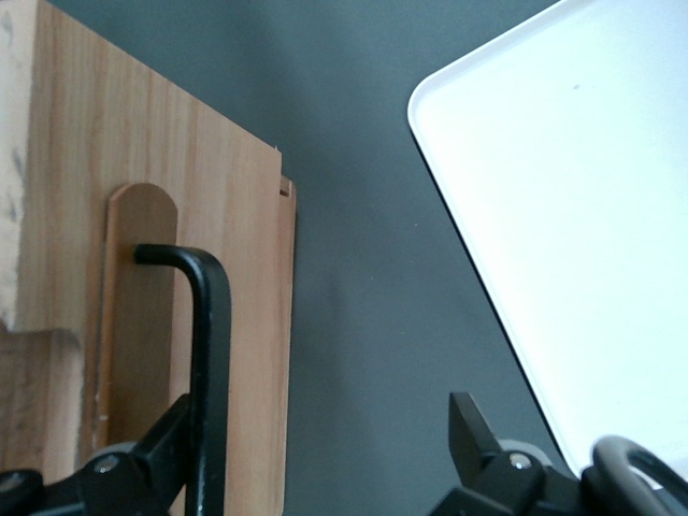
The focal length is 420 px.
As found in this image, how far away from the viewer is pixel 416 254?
1.274 ft

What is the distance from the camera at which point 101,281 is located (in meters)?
0.147

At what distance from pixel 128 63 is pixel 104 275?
0.275ft

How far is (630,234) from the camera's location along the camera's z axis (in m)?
0.332

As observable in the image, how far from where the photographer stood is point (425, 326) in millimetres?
384

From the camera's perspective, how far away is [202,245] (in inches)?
8.32

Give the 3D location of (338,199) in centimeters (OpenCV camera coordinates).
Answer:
(-1.1, -5.9, 41.5)

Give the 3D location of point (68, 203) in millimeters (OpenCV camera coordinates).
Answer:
(-94, -18, 137)

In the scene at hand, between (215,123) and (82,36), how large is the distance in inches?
3.15

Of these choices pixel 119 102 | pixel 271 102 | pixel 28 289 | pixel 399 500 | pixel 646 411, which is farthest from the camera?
pixel 271 102

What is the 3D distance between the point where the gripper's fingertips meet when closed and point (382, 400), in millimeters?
258

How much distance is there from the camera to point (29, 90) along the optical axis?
127 millimetres

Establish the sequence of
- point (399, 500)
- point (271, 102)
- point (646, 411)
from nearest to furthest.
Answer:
1. point (646, 411)
2. point (399, 500)
3. point (271, 102)

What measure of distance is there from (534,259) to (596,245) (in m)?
0.048

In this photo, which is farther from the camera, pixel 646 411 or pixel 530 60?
pixel 530 60

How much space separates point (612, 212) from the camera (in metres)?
0.337

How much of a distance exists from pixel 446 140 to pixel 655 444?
0.989 ft

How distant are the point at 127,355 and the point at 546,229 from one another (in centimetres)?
32.7

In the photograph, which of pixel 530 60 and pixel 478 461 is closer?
pixel 478 461

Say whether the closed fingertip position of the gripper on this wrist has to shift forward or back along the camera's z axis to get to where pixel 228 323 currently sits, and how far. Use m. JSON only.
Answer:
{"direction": "back", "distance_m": 0.019}

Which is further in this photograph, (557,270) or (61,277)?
(557,270)

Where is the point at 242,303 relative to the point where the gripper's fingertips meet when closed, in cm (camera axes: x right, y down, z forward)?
(-5.7, -2.5, 10.4)

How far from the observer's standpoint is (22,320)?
0.123 m

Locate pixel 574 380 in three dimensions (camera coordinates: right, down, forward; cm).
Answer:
(18.7, 10.1, 34.1)

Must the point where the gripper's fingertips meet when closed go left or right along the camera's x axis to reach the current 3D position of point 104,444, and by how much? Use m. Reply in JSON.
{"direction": "left", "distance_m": 0.072}

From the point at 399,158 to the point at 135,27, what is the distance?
0.382 m

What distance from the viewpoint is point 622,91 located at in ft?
1.108
